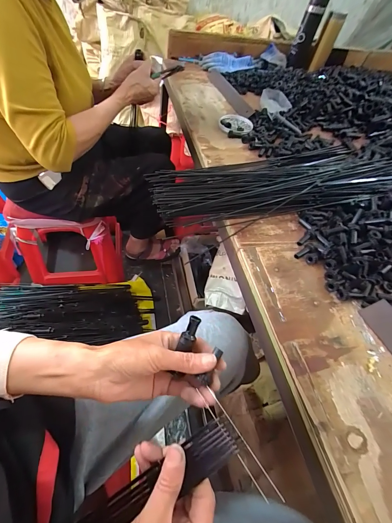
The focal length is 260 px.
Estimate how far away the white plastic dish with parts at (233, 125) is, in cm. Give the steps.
Edges: (218, 122), (253, 127)
Real size ≈ 9.5 cm
Size in pixels = √((253 - 218)² + (127 - 122)²) = 35 px
Distance = focal length × real size / size in pixels = 260 × 9.5 / 35 = 70.6 cm
